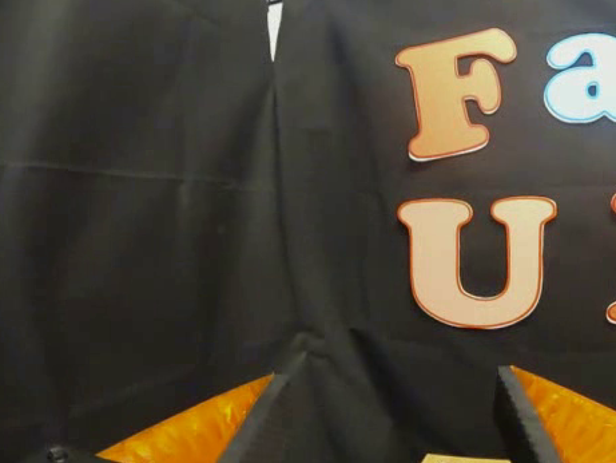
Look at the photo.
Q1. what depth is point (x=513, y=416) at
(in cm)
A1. 11.1

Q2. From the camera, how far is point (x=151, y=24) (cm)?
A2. 67.8

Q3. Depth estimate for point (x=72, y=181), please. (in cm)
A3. 55.4

